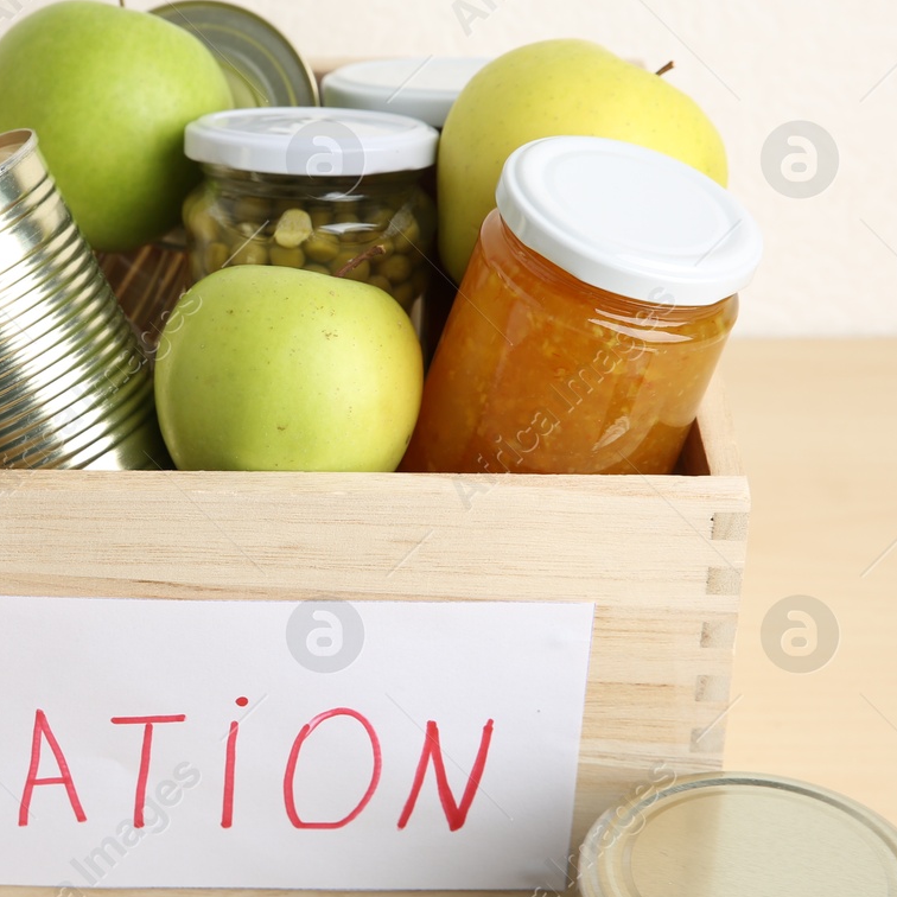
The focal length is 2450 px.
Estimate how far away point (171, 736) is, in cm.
63.5
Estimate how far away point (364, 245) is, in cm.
71.3
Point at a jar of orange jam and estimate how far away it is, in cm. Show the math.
Pixel: (585, 315)
Opposite edges: (475, 470), (687, 166)
Apparent size = √((687 - 475)² + (470 - 166)²) = 371 px
Physical size ≈ 9.6 cm
Distance from the camera = focal length × physical size / apparent size = 2450 × 9.6 / 371 = 63.4 cm
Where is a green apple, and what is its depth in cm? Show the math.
Pixel: (557, 110)
Opposite edges: (439, 160), (682, 91)
Apparent size = √((682 - 439)² + (160 - 91)²) = 253 px
Physical size ≈ 7.3 cm
Distance from the camera = focal length × physical size / apparent size = 2450 × 7.3 / 253 = 70.7 cm
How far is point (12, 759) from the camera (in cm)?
63.9
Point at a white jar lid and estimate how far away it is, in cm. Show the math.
Pixel: (629, 220)
Opposite edges: (502, 173), (756, 265)
Apparent size = √((756 - 502)² + (265 - 173)²) = 270 px
Physical size ≈ 6.9 cm
Distance from the camera = focal length × physical size / apparent size = 2450 × 6.9 / 270 = 62.6 cm
